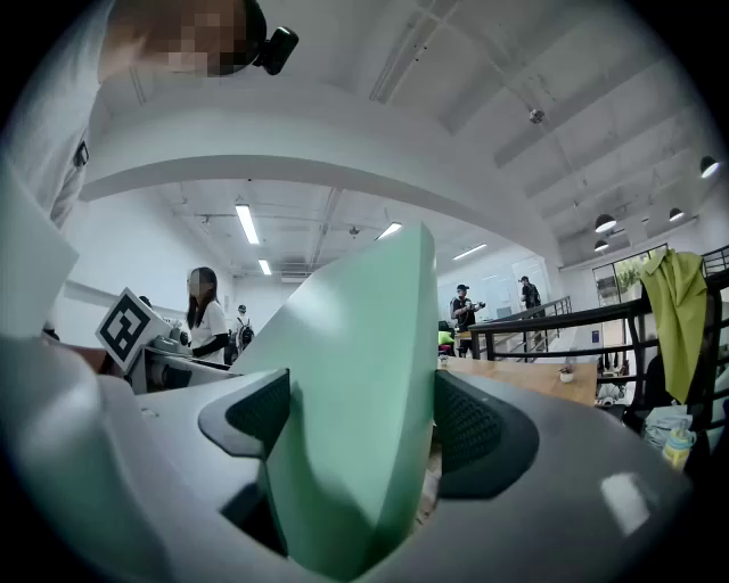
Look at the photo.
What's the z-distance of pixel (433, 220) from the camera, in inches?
Roughly 165.7 in from the viewpoint.
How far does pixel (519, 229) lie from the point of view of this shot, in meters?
Maybe 2.100 m.
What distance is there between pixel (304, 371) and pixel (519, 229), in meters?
It comes to 3.362 m.
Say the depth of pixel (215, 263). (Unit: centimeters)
Somewhere near 390.5 cm.
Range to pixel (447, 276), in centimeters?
The camera is 649.4 cm from pixel (447, 276).
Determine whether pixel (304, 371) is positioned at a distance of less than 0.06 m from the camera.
No
